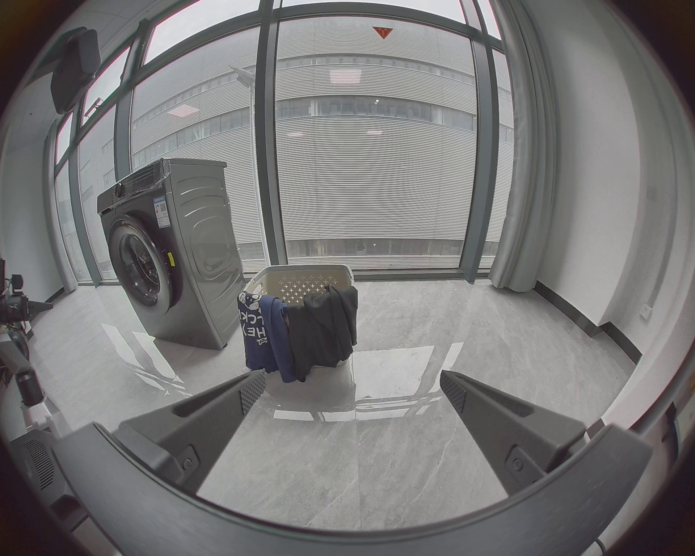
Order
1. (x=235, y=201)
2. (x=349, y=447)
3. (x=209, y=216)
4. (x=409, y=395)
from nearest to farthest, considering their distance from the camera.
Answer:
(x=349, y=447) → (x=409, y=395) → (x=209, y=216) → (x=235, y=201)

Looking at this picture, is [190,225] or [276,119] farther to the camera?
[276,119]

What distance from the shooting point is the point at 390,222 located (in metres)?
1.31

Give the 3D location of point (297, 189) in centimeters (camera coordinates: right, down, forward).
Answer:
(-34.7, -60.3, 118.6)

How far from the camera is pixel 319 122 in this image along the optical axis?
991 millimetres

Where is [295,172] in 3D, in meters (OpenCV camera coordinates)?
(-0.353, -0.706, 1.134)

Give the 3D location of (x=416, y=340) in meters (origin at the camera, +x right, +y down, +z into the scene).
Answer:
(0.330, 0.301, 0.855)

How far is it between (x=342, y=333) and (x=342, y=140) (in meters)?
1.16

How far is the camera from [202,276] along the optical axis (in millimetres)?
655

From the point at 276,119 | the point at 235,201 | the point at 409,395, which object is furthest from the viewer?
the point at 235,201

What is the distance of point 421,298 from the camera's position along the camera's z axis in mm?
1186

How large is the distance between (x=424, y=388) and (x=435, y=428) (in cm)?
16.0

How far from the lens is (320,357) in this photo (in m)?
0.62

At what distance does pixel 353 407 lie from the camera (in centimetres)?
56.9

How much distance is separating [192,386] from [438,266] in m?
1.76

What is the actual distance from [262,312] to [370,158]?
3.729 feet

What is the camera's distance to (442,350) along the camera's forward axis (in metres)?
0.78

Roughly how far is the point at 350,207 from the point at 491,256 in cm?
126.4

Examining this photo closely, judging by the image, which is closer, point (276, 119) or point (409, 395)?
point (409, 395)

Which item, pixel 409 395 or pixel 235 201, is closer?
pixel 409 395

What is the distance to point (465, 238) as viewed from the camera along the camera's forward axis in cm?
137.4

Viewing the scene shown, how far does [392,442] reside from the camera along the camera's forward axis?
0.45 metres

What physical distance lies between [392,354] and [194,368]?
903 millimetres
